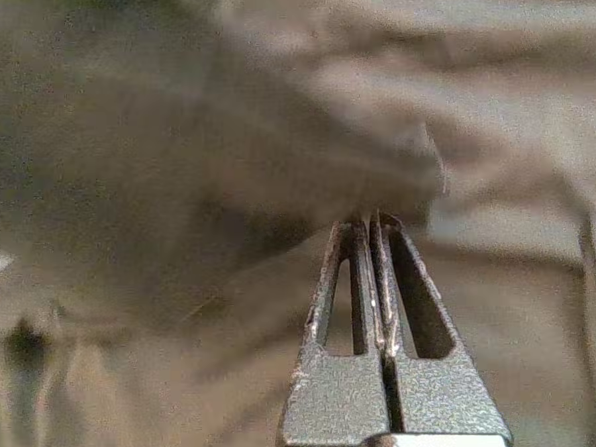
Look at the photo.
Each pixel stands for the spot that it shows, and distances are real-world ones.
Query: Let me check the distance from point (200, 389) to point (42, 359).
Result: 0.090 meters
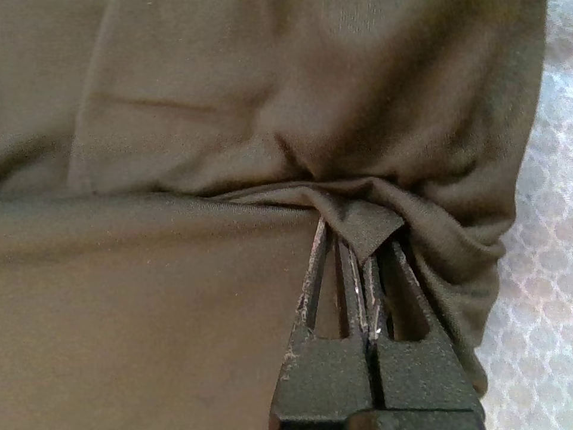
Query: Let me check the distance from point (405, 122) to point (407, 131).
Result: 0.003 meters
